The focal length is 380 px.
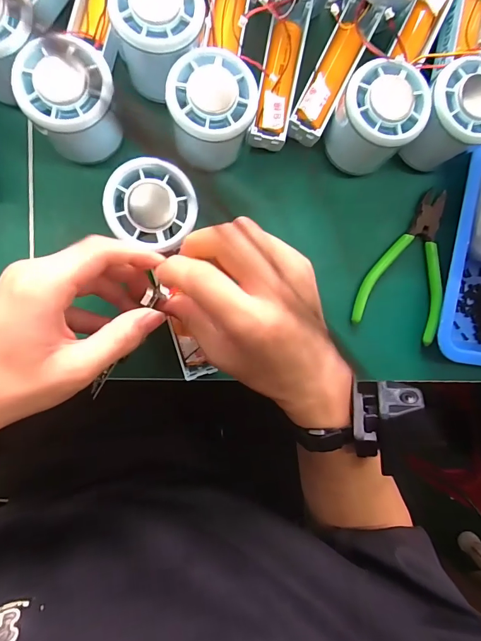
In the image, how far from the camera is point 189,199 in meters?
0.246

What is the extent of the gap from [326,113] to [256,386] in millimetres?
204

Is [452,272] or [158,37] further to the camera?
[452,272]

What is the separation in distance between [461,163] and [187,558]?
374 mm

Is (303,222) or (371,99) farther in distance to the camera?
(303,222)

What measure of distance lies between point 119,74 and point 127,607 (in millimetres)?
356

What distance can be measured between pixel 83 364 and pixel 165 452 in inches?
8.71

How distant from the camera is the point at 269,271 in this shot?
0.696ft

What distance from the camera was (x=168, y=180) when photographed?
0.240 m

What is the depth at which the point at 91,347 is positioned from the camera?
0.215m

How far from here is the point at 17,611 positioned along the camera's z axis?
0.220 meters

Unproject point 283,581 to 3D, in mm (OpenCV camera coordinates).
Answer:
(31, 191, 277)

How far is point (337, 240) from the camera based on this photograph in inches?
12.50

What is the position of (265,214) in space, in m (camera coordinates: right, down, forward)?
(0.020, -0.086, 0.307)

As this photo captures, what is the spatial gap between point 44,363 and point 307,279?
156 mm

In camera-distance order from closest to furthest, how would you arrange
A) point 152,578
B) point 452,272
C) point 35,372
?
point 35,372 → point 152,578 → point 452,272

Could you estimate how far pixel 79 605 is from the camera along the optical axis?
0.230 metres

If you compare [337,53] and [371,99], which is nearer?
[371,99]

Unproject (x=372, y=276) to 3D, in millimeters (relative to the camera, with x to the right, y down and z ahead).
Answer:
(109, -37, 314)

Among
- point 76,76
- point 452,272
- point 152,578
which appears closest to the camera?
point 76,76

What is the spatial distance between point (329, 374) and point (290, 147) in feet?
0.607

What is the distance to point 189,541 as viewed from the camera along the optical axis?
0.306 metres

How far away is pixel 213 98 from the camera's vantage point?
23.9cm
